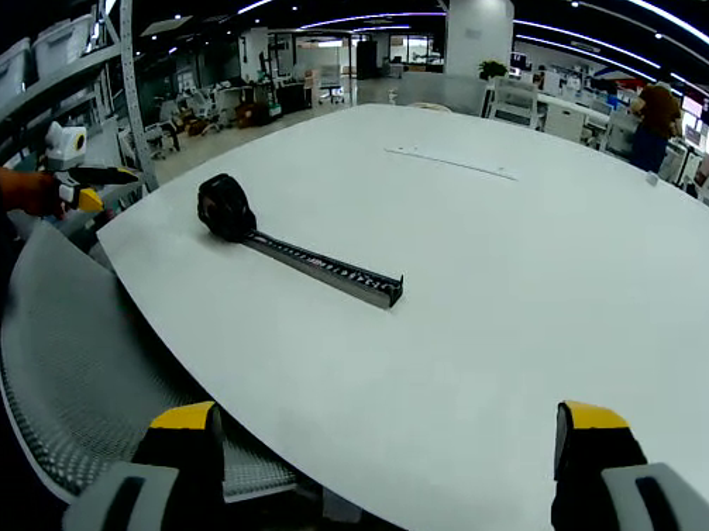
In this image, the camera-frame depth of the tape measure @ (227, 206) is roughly 36.5 centimeters.
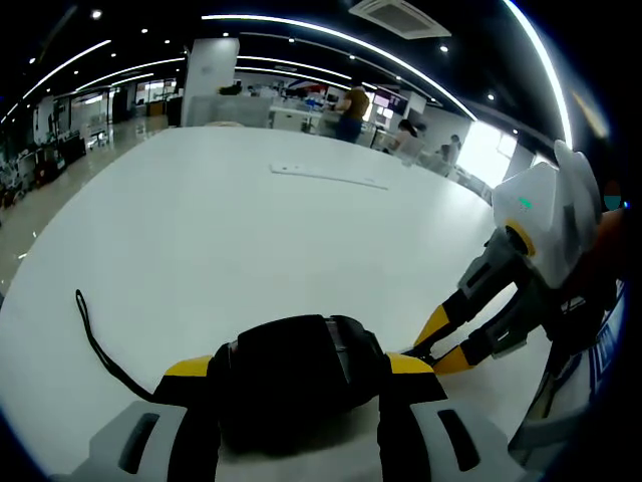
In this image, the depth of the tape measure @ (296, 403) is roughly 6.7 centimeters.
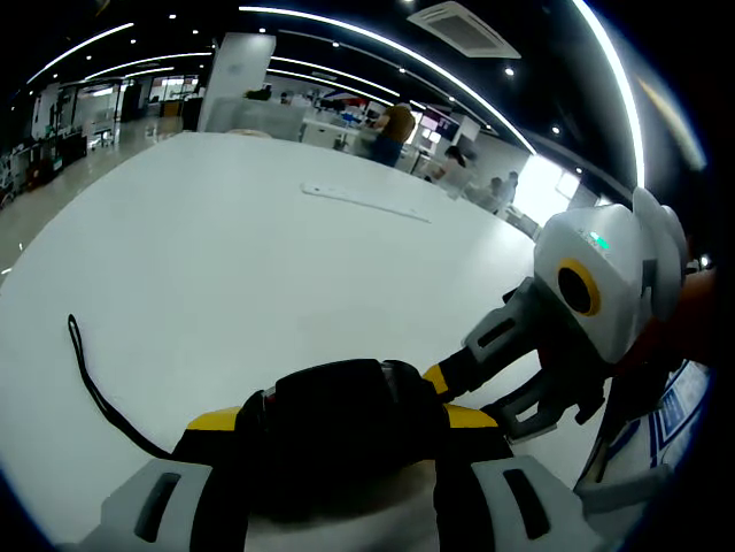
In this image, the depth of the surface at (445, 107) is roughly 491.4 centimeters.
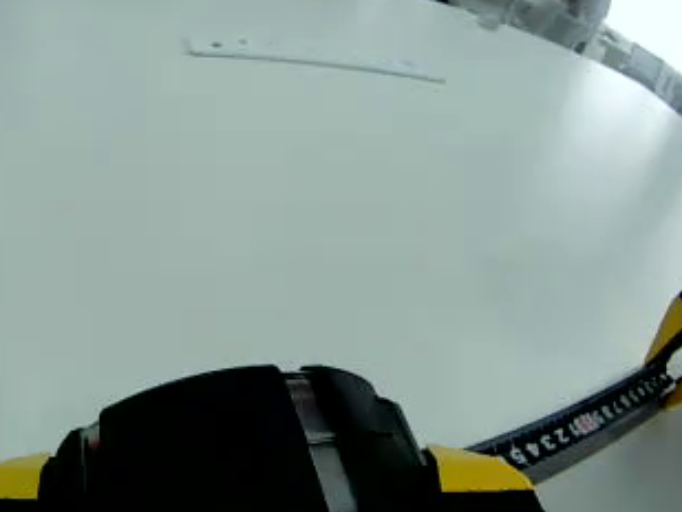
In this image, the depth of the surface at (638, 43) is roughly 408.2 centimeters.
